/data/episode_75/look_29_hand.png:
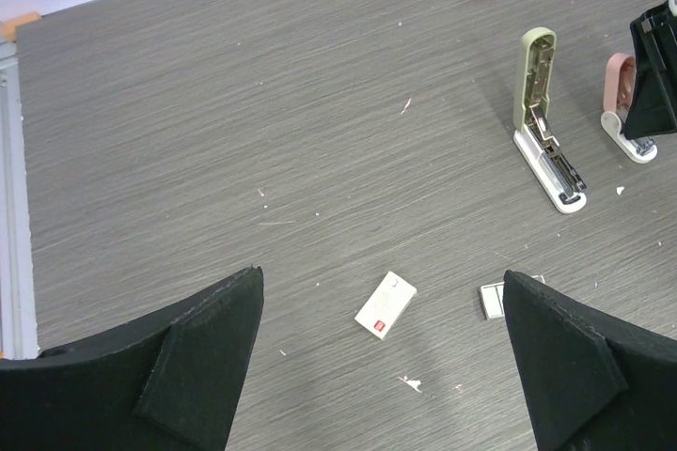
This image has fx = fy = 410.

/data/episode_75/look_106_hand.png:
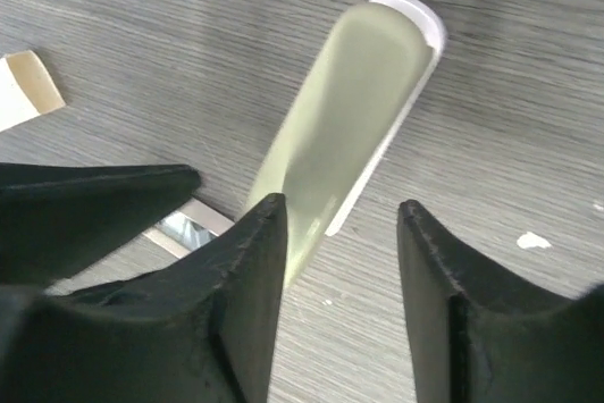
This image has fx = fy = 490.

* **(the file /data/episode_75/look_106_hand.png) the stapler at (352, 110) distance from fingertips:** 1.2 inches
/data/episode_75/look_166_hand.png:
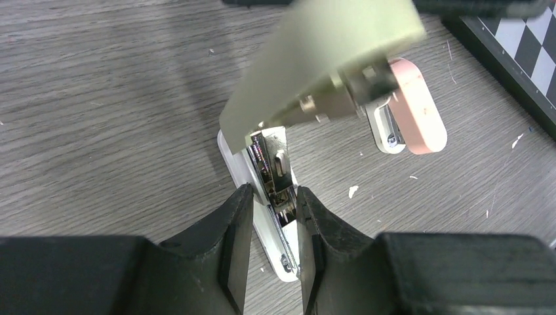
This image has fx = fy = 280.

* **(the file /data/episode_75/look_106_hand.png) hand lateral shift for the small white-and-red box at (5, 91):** 6.5 inches to the left
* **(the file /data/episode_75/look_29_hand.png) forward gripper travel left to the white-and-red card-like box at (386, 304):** 3.9 inches
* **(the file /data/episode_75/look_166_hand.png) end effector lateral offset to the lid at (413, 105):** 3.4 inches to the right
